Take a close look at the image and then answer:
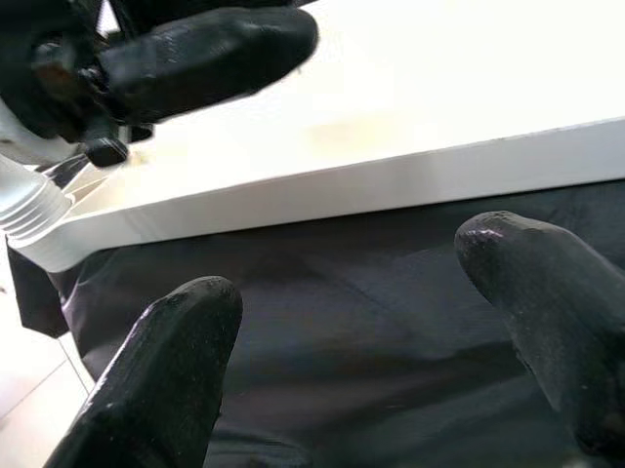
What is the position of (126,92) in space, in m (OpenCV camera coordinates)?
(-0.049, -0.036, 0.104)

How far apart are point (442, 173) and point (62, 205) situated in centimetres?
26.9

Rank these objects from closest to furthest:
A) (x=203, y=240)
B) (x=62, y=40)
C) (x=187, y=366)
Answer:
(x=187, y=366), (x=62, y=40), (x=203, y=240)

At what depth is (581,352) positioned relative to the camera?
6.1 cm

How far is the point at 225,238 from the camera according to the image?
251mm

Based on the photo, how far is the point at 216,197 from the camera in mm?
235

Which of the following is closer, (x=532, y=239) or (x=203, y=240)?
(x=532, y=239)

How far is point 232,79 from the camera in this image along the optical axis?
0.341 feet

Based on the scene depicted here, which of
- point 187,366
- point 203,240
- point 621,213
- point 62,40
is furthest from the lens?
point 203,240

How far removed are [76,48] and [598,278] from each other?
0.129 m

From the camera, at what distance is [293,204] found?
228mm

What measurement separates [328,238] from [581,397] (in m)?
0.167

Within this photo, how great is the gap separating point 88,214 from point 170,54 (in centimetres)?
21.6

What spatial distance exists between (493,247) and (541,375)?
0.027 metres

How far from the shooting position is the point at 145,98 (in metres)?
0.106

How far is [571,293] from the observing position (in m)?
0.065

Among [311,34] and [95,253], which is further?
[95,253]

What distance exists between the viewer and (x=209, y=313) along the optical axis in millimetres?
85

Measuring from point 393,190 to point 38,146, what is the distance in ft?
0.508

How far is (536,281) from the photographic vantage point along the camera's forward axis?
7.2 cm

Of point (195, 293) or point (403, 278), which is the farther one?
point (403, 278)

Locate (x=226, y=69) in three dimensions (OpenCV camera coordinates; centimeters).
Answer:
(-2.2, -4.1, 10.1)

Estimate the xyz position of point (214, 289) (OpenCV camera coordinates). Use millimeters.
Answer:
(-23, 14, 92)
